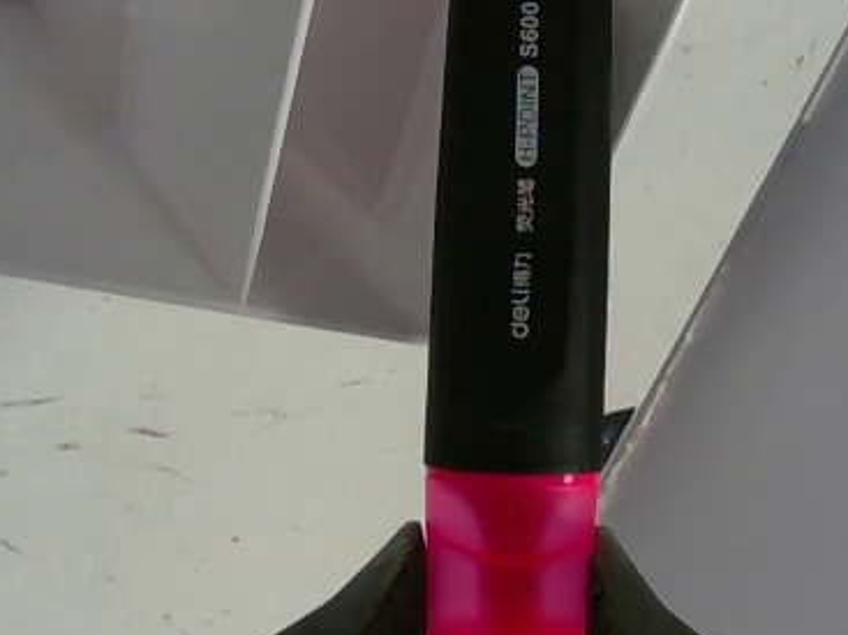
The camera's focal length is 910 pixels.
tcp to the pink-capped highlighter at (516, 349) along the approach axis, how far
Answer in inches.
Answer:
0.5 in
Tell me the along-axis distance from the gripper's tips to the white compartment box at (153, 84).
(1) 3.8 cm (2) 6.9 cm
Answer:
2
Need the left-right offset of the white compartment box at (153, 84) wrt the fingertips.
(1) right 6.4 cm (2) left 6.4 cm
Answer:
2
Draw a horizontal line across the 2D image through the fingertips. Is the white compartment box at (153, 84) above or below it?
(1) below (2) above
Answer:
2
